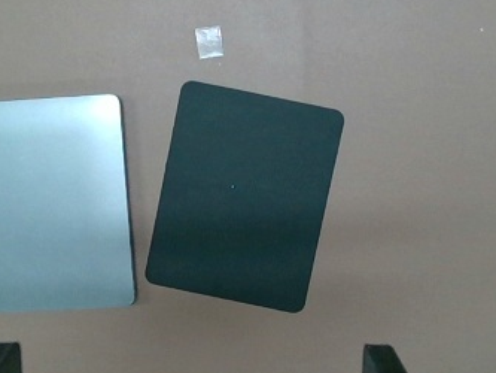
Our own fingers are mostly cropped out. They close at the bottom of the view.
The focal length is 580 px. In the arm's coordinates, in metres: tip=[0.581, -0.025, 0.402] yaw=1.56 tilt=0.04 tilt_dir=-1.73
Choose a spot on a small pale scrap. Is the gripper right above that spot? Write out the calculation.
Small pale scrap: pixel (206, 36)
Where the gripper would land: (236, 168)
Gap right in the picture: about -0.027 m
Gap up in the picture: about 0.129 m
Picture right, in the arm's axes = (cos(yaw), sin(yaw)) = (cos(1.56), sin(1.56)) = (0.011, 1.000)
Picture up, in the arm's axes = (-sin(yaw), cos(yaw)) = (-1.000, 0.011)
Move = gap right * picture right + gap up * picture up = -0.027 * (0.011, 1.000) + 0.129 * (-1.000, 0.011) = (-0.129, -0.026) m
Goal = tip + move = (0.581, -0.025) + (-0.129, -0.026) = (0.452, -0.051) m
Length of the move = sqrt((-0.129)^2 + (-0.026)^2) = 0.132 m
Lined up (within 0.02 m)? 0.132 >= 0.02, so no
